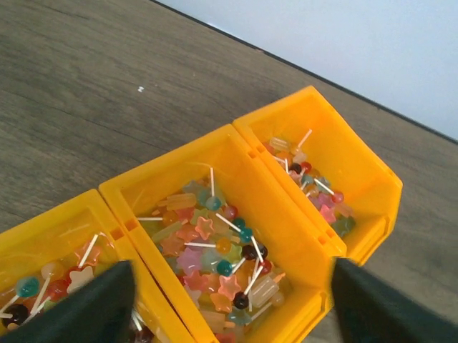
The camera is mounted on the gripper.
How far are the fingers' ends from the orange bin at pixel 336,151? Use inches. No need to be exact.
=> 10 inches
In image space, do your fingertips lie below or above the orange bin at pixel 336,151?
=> below
